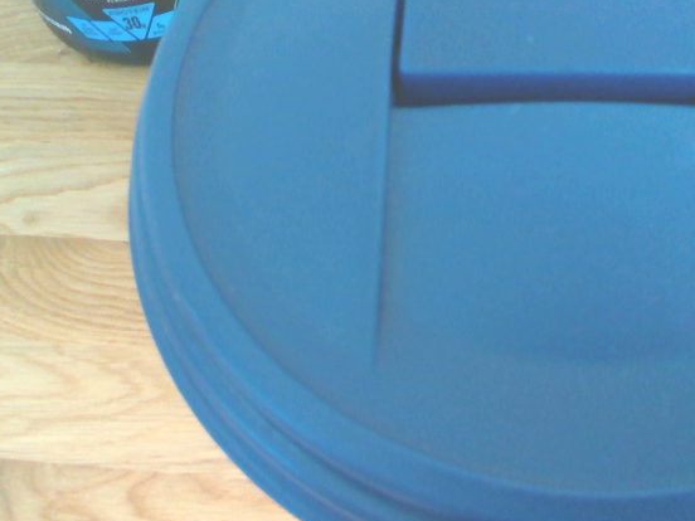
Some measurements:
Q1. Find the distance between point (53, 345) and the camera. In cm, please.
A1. approximately 32.6 cm

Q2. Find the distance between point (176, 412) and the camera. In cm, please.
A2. approximately 30.8 cm

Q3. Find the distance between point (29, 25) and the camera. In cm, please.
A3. approximately 41.1 cm

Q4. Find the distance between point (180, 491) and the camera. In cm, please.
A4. approximately 29.5 cm

